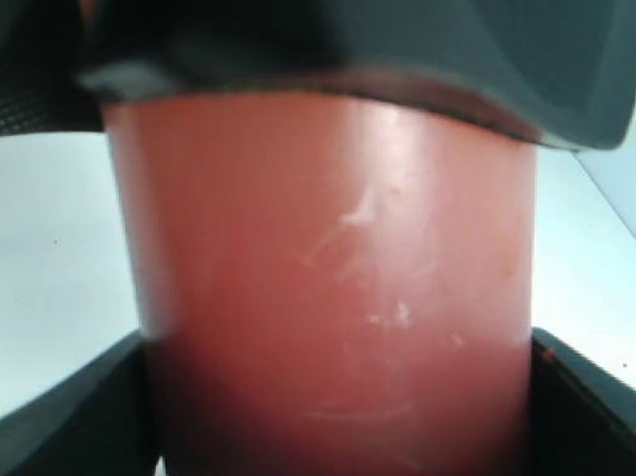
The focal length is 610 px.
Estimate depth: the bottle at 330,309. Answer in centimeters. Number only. 7.8
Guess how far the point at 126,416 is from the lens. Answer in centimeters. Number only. 9.8
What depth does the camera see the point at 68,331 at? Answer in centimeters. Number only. 31.6
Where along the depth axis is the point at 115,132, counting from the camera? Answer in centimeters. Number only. 8.8
